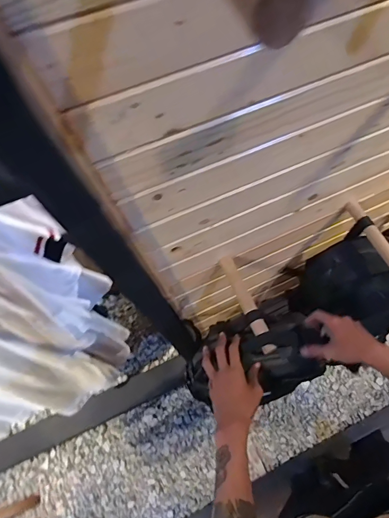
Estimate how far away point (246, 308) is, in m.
0.70
